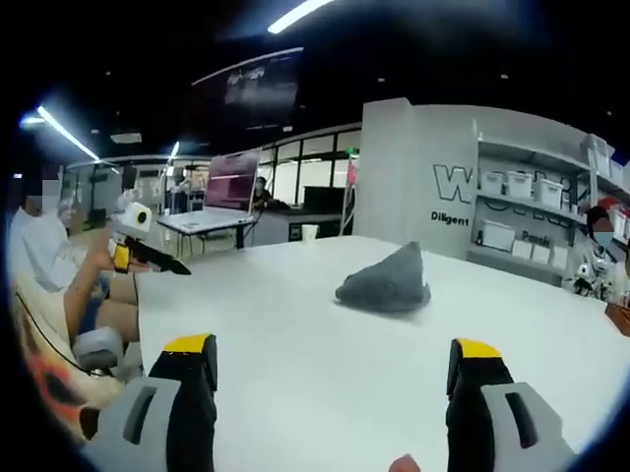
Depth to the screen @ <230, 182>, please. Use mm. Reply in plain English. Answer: Roughly 704 mm from the viewpoint.
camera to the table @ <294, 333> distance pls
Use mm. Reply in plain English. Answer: I'd estimate 321 mm.
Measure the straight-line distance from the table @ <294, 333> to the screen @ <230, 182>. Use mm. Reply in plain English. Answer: That's roughly 624 mm.
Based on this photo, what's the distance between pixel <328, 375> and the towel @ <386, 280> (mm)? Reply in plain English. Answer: 225 mm or so.
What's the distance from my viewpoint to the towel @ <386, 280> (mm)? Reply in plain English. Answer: The towel @ <386, 280> sits about 399 mm away.
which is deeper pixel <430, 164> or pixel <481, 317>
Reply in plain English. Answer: That would be pixel <430, 164>.
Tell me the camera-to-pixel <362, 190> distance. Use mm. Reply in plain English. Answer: It's about 2835 mm away.
